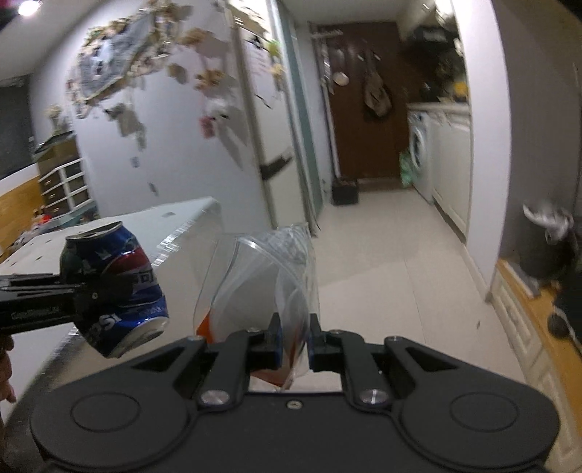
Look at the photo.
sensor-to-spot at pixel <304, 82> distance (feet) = 7.2
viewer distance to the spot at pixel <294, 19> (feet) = 6.3
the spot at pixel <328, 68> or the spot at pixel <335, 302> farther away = spot at pixel <328, 68>
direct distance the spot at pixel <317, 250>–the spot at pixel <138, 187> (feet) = 4.0
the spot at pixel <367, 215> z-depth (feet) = 7.4
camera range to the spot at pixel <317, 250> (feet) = 6.1
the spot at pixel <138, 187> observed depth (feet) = 4.1
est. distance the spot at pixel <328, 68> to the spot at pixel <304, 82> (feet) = 1.4
